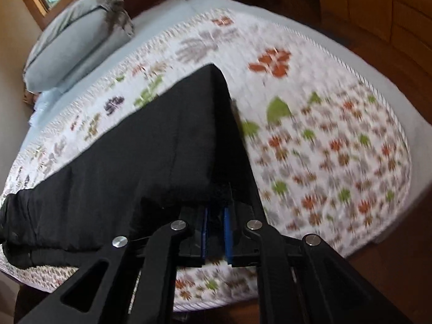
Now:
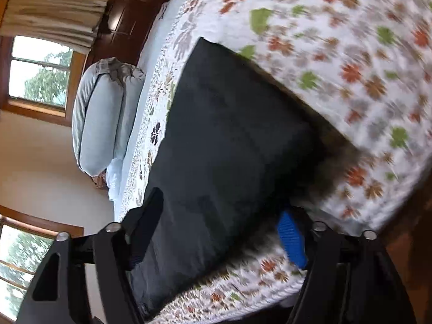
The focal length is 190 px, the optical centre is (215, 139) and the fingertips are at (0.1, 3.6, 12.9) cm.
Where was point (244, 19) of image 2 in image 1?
[265, 97]
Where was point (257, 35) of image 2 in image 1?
[267, 121]
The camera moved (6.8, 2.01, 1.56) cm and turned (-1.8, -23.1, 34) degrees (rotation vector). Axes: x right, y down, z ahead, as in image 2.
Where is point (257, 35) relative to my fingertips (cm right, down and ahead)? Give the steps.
In image 1: (267, 121)
Lens distortion: significant, but it mostly cancels in the depth
Without the rotation = (267, 121) rotated by (1.8, 23.1, -34) degrees = (333, 54)
Disparity in x = 333 - 257 = 76 px
Pixels from centre = 333 - 215 = 118 px
Depth = (focal length · move right - pixels from centre · move ahead) / disparity = (190 · 6.8 - 118 · 1.56) / 76 = (1292 - 184.08) / 76 = 1107.92 / 76 = 14.6 cm
Right of the camera ≈ 3.7 cm
Down from the camera ≈ -9.2 cm
Offset = (right, down, depth) - fingertips = (3.7, -9.2, 14.6) - (0.1, 3.6, 12.9) = (3.6, -12.8, 1.7) cm
Between the fingers? no
